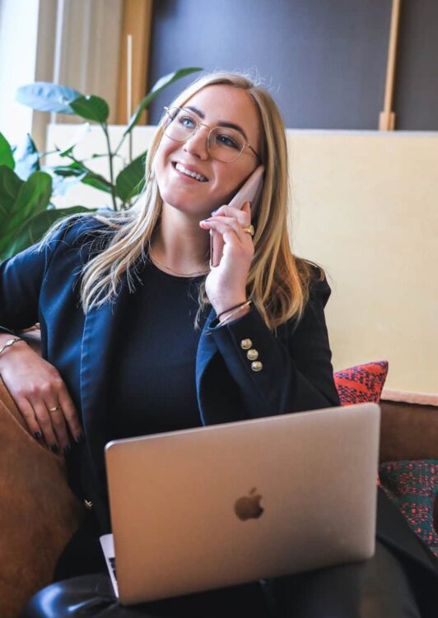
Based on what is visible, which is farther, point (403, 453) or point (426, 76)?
point (426, 76)

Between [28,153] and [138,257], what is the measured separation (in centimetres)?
86

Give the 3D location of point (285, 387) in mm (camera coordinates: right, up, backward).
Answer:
(109, -129, -1355)

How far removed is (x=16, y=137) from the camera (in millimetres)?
2986

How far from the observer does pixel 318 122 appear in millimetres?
2973

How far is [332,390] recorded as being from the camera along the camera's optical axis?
1.45 metres

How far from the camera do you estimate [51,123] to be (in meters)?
3.04

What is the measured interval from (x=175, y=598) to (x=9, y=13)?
2.39 m

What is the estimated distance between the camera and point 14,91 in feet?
9.59

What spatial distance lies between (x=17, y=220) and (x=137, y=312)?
63cm

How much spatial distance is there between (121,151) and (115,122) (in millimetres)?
373

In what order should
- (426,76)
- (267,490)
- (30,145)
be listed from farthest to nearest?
(426,76), (30,145), (267,490)

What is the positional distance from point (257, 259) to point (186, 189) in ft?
0.63

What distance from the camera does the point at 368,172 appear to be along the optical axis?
2.56 m

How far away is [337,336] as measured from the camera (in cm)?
261

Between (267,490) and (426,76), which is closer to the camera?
(267,490)

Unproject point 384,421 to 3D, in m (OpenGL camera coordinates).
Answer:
(0.36, -0.25, -1.80)

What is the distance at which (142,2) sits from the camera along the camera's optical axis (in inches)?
124

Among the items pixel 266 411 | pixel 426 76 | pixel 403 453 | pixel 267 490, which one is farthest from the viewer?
pixel 426 76

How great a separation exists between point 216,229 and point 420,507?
0.68 meters

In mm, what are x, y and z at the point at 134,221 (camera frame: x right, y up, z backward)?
(-169, 175, -1645)

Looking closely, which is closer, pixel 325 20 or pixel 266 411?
pixel 266 411

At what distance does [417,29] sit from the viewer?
9.29ft
